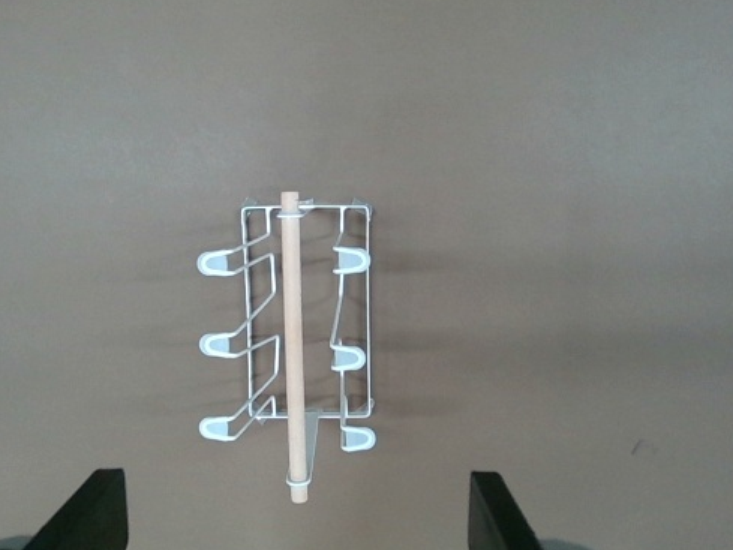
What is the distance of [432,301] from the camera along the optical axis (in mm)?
624

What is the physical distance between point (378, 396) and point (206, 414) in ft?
0.633

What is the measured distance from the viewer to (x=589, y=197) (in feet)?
2.012

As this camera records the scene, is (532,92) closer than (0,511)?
Yes

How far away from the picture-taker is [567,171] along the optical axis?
0.609 metres

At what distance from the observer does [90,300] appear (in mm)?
614

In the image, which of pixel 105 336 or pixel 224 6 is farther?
pixel 105 336

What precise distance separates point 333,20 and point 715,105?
39.4cm

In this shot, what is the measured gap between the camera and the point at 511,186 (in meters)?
0.609

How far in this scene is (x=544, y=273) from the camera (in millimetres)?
623

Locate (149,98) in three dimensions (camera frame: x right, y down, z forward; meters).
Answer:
(-0.224, -0.182, 0.588)

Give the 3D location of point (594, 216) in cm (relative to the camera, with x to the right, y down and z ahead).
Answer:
(23.6, -6.0, 61.6)

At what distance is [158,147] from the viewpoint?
0.595m

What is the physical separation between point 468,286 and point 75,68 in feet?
1.530

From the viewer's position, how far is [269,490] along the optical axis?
650 mm

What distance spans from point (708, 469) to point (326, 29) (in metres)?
0.630

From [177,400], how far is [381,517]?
10.49 inches

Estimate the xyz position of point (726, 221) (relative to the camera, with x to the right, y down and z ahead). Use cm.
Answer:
(37.2, -5.6, 62.0)

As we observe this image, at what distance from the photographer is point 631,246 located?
62.1cm

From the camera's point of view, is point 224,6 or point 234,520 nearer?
point 224,6

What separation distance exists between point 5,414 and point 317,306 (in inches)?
14.82
